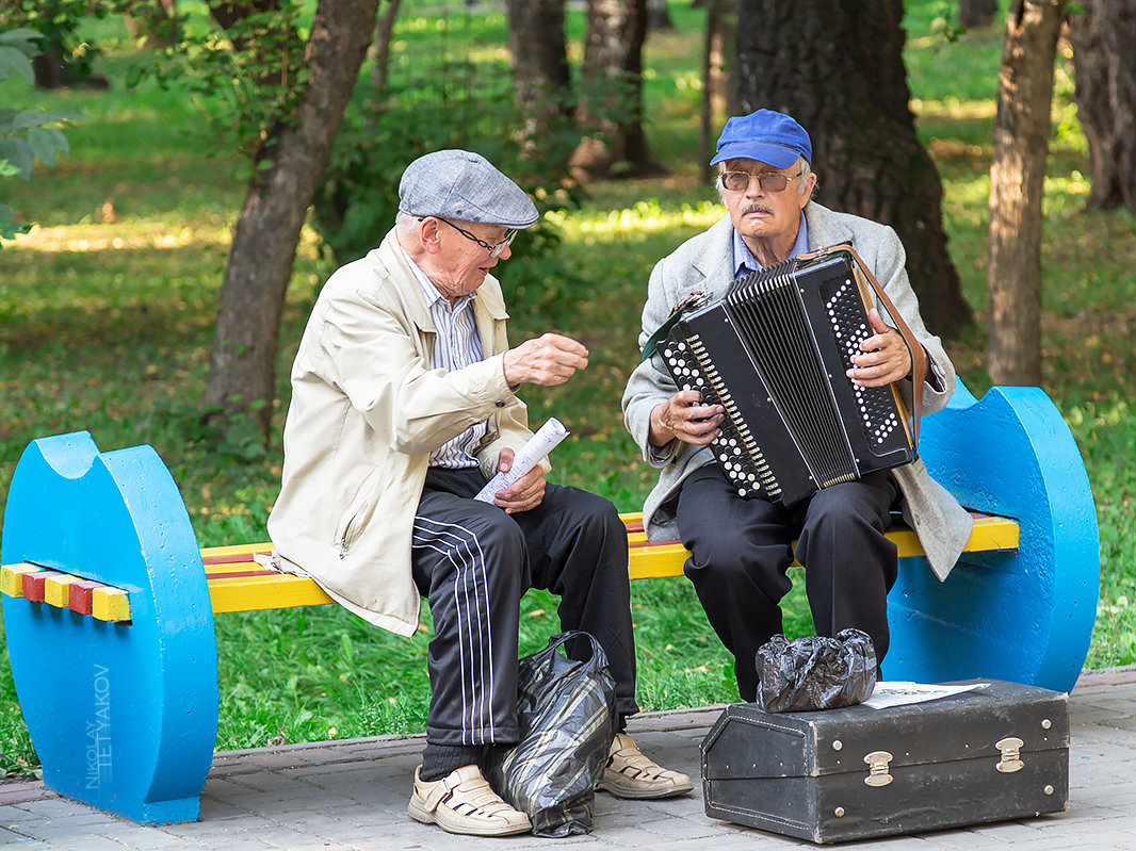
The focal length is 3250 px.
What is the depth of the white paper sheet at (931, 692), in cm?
771.9
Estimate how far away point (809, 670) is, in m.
7.445
